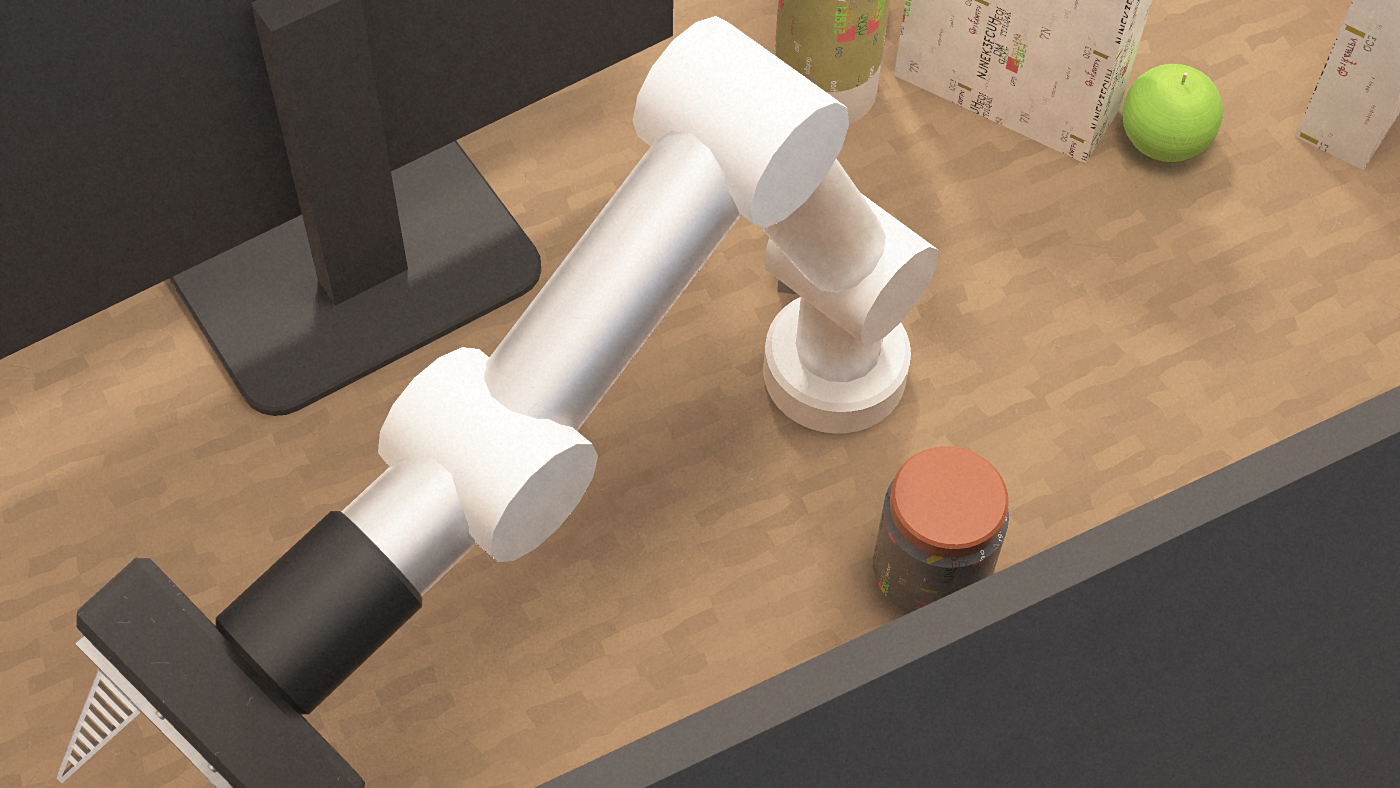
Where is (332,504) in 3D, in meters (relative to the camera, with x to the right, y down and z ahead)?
(-0.232, 0.070, 1.296)

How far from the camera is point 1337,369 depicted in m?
1.36

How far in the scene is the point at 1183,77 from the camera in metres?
1.40

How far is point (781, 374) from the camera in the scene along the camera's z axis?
4.307 ft

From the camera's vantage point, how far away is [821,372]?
51.43 inches

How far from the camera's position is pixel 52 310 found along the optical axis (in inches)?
49.05

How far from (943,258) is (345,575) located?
597 millimetres

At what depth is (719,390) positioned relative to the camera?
134.6cm

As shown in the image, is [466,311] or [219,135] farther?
[466,311]

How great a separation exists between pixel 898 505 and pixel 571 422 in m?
0.28

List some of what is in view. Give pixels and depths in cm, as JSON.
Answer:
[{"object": "monitor", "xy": [267, 142], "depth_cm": 124.3}]

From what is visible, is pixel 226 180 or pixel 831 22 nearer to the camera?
pixel 226 180

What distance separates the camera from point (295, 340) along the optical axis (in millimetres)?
1348

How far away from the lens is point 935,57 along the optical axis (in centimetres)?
145.0

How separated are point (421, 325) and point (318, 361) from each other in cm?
7.1

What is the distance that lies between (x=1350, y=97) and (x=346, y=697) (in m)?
0.78

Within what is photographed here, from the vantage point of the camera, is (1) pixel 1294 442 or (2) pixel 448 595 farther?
(2) pixel 448 595

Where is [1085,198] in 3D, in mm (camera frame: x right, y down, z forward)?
(270, -137, 1435)
